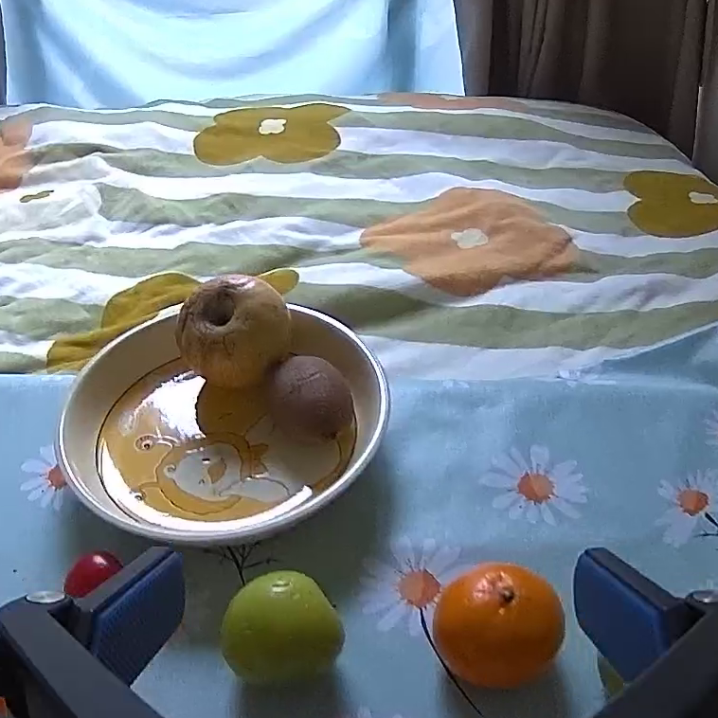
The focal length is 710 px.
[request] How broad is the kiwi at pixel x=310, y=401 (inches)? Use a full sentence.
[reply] The width across the kiwi at pixel x=310, y=401 works out to 1.9in.
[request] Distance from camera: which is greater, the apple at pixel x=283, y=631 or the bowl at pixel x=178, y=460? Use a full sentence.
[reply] For the apple at pixel x=283, y=631 versus the bowl at pixel x=178, y=460, the deeper object is the bowl.
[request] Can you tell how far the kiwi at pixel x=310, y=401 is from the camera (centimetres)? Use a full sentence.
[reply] Along the camera's viewing axis, the kiwi at pixel x=310, y=401 is 39.7cm out.
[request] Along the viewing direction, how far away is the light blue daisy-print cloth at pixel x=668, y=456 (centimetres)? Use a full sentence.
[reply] From the viewpoint of this photo, the light blue daisy-print cloth at pixel x=668, y=456 is 41.3cm away.
